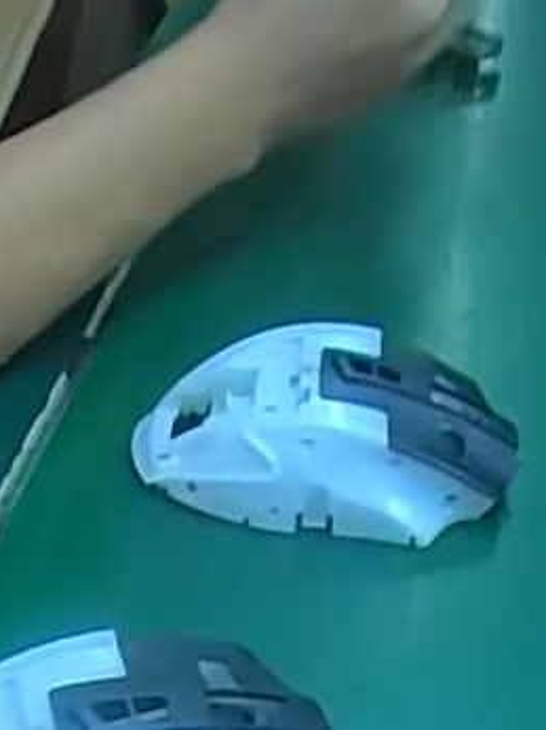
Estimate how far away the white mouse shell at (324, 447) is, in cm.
37.2
